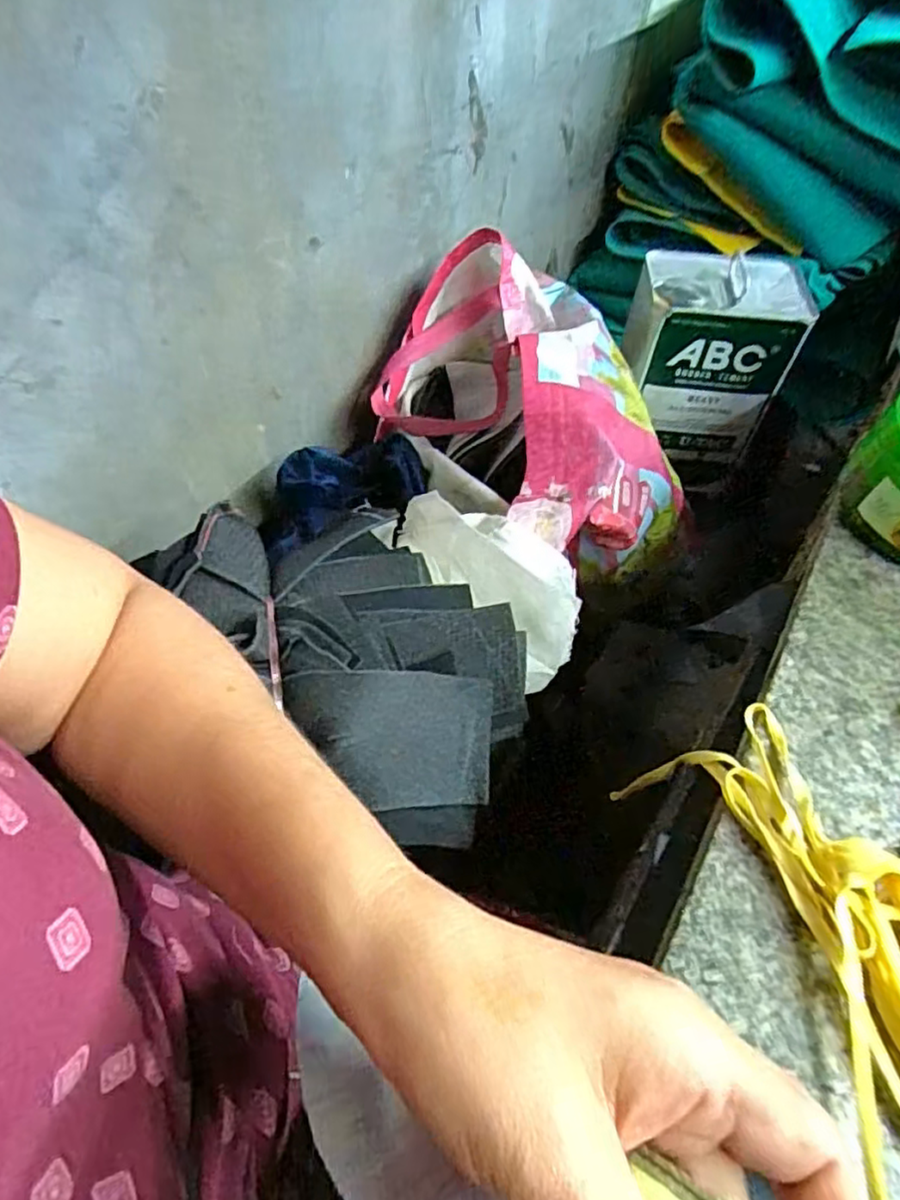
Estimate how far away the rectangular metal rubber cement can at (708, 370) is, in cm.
73.2
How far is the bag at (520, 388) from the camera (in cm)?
62.9
